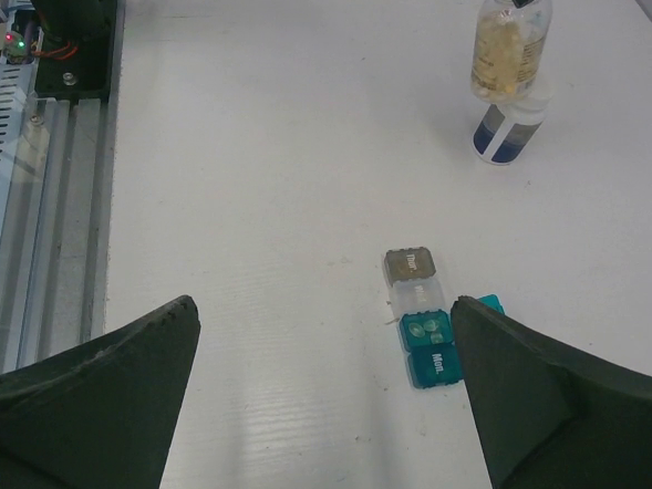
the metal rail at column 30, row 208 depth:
38.3 cm
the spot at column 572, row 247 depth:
41.2 cm
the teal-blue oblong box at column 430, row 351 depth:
32.8 cm
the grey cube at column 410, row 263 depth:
36.2 cm
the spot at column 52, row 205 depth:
38.7 cm
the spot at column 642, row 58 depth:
56.2 cm
